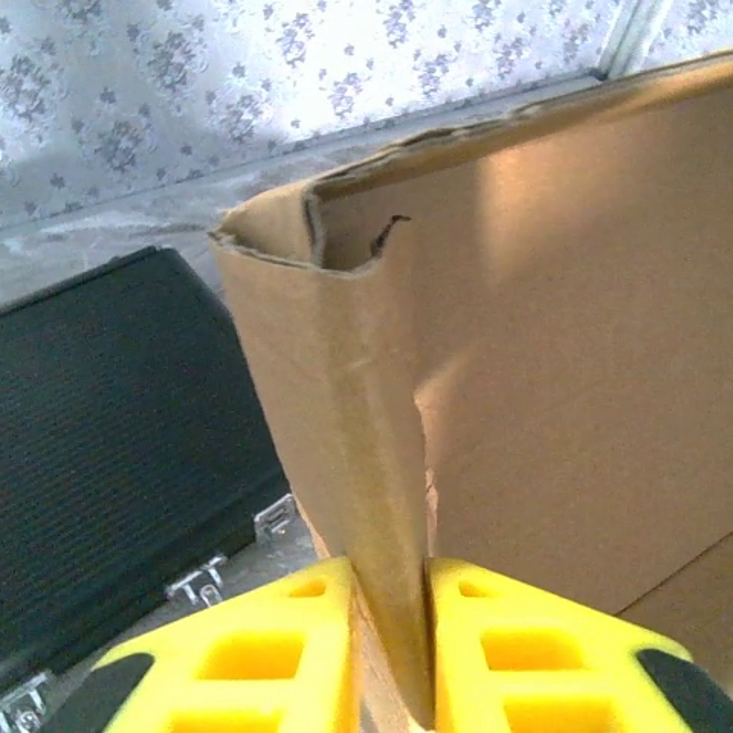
Question: Which way is the black case at pixel x=54, y=445 from the fingertips, left or right, and how far? Answer in a sentence.
Answer: It's 17.9 centimetres left.

Question: How much does the wrist need to advance for the fingertips to be even with the black case at pixel x=54, y=445? Tell me briefly.
Answer: 19.8 centimetres or so.

